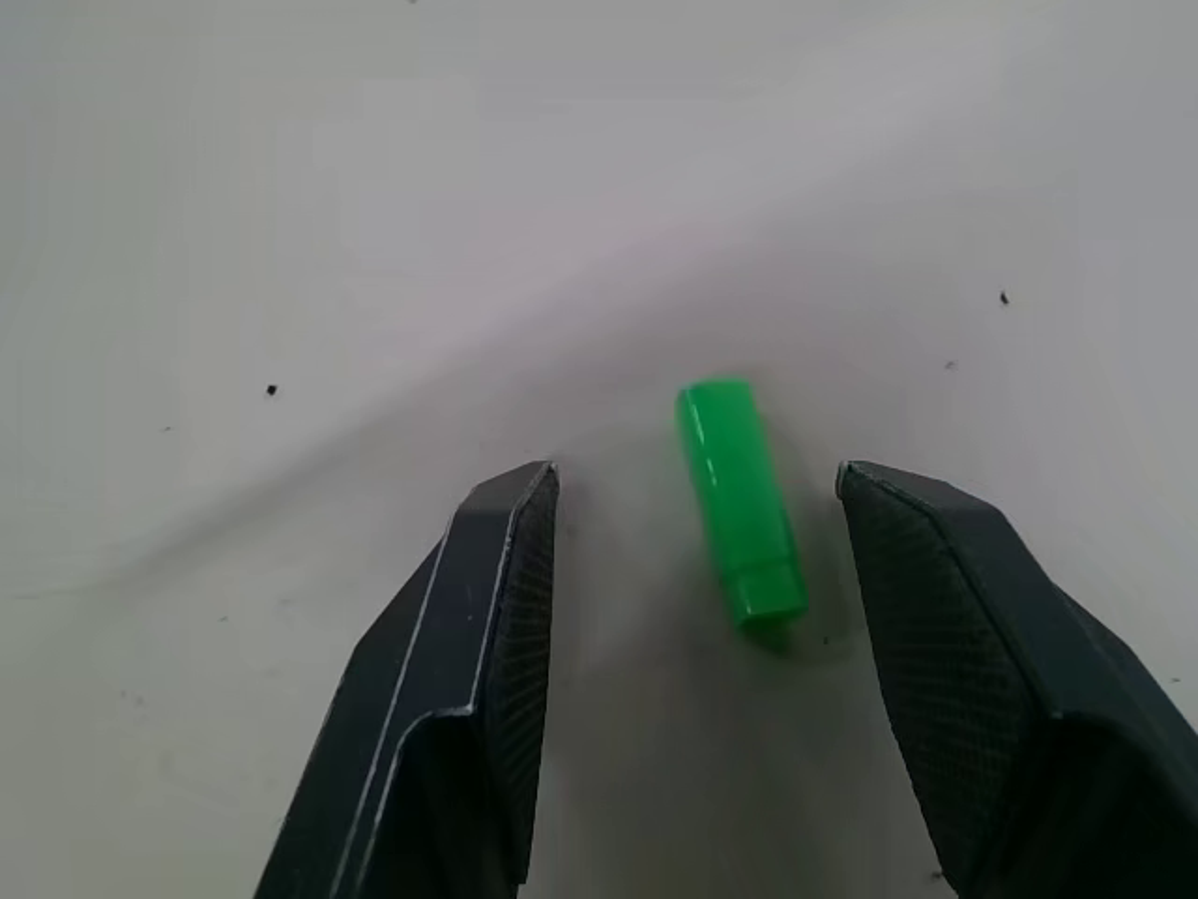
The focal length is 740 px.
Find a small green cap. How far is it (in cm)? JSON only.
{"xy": [740, 495], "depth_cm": 9.7}
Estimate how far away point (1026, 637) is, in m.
0.06
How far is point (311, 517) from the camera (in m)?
0.11
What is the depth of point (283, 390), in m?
0.11
